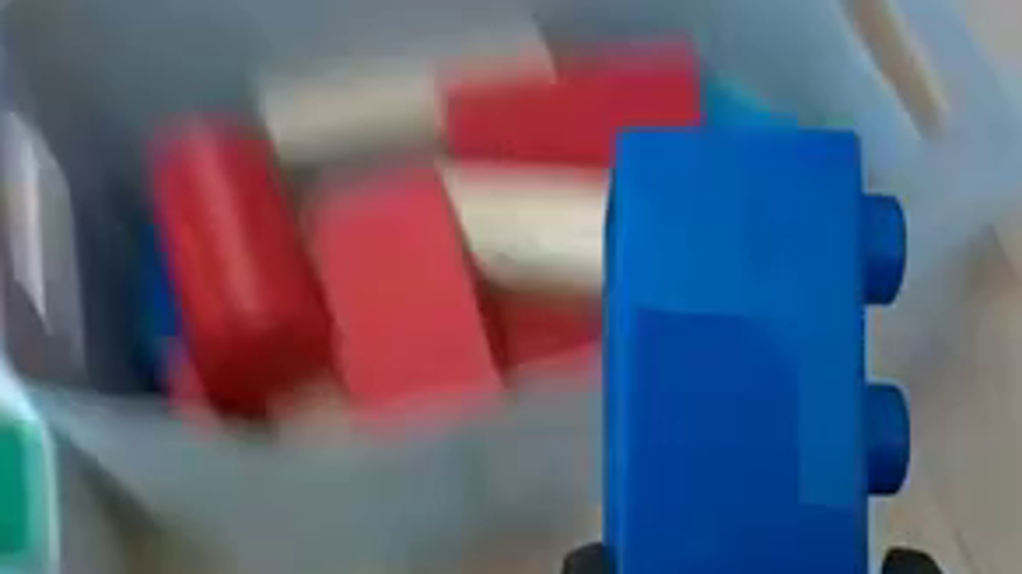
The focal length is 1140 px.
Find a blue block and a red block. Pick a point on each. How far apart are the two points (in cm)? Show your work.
Blue block: at (757, 439), depth ≈ 8.6 cm
Red block: at (253, 313), depth ≈ 22.7 cm
Difference in the image plane ≈ 8.9 cm
Depth difference = 22.7 - 8.6 = 14.1 cm
Distance = √(difference in the image plane² + depth difference²) = √(8.9² + 14.1²) = 16.7 cm
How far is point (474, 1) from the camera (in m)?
0.293
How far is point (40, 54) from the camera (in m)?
0.247
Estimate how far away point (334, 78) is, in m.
0.294
